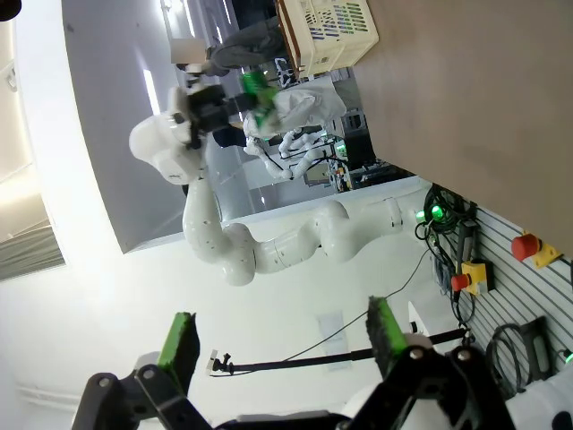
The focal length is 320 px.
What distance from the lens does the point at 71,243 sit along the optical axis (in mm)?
2013

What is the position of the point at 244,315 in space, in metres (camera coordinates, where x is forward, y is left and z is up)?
(2.105, 0.286, -0.642)

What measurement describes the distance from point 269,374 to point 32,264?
233.7 cm

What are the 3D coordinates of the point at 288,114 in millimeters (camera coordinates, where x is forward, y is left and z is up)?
(1814, -10, 624)

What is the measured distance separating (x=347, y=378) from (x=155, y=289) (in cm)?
152.4

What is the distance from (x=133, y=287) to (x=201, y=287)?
0.527m

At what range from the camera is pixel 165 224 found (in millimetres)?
2659

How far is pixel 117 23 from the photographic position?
7.328 feet

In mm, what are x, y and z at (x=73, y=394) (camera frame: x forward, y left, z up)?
(2449, 2194, -1786)

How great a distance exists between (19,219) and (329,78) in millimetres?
3461

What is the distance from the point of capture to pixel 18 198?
8.619 feet

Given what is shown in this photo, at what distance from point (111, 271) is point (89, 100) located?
4.058 ft

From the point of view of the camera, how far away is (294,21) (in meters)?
0.638

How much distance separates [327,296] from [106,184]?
1.691 metres

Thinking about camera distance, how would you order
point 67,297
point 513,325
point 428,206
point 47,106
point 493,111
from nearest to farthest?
1. point 493,111
2. point 513,325
3. point 428,206
4. point 47,106
5. point 67,297

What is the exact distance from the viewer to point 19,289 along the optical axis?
7.252ft

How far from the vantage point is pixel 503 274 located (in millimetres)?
605

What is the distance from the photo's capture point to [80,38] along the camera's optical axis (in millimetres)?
1751

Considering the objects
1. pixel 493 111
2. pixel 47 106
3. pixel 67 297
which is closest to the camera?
pixel 493 111

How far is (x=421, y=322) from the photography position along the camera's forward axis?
1.036m

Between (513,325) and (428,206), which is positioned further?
(428,206)

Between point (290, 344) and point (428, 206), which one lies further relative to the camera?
point (290, 344)

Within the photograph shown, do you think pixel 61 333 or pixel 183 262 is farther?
pixel 61 333
